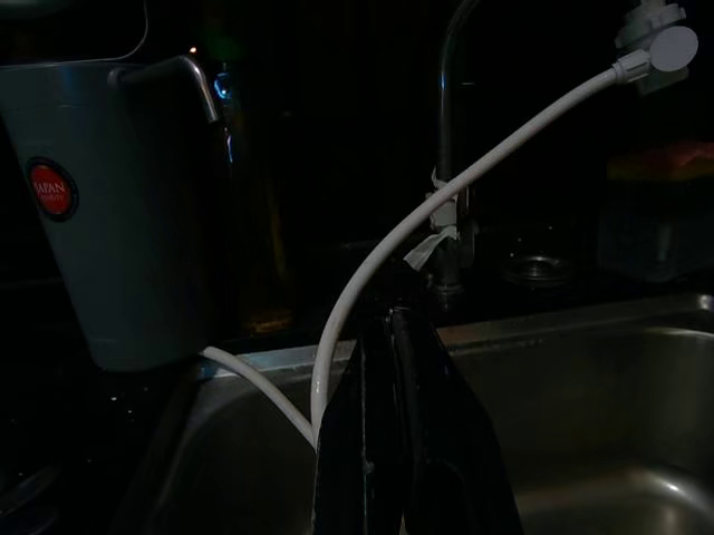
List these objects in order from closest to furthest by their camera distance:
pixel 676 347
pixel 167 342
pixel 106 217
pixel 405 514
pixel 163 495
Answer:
pixel 405 514 → pixel 163 495 → pixel 106 217 → pixel 167 342 → pixel 676 347

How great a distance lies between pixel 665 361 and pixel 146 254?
19.66 inches

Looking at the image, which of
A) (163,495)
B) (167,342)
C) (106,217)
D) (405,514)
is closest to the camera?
(405,514)

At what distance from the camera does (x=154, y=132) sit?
0.345 meters

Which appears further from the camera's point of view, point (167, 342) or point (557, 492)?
point (557, 492)

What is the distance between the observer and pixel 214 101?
0.261 m

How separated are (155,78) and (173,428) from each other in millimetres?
258

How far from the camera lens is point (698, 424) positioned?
440 millimetres

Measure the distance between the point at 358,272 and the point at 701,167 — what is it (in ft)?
1.189

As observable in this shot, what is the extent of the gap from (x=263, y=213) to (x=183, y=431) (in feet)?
0.646

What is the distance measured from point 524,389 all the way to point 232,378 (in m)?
0.288

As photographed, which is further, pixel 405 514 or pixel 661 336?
pixel 661 336

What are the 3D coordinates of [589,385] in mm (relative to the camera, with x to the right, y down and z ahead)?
(239, 130, 456)

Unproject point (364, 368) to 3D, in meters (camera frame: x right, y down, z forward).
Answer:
(0.001, 0.020, 0.082)

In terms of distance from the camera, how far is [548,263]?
19.97 inches

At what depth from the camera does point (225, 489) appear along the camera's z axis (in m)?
0.369

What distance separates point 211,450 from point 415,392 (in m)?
0.345

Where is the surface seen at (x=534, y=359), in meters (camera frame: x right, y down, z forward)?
(0.178, 0.100, 0.445)

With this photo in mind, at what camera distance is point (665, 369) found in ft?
1.469

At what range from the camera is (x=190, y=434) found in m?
0.356

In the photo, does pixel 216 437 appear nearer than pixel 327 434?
No

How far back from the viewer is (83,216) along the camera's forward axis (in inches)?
13.28

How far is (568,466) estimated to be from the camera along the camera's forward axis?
1.560 ft
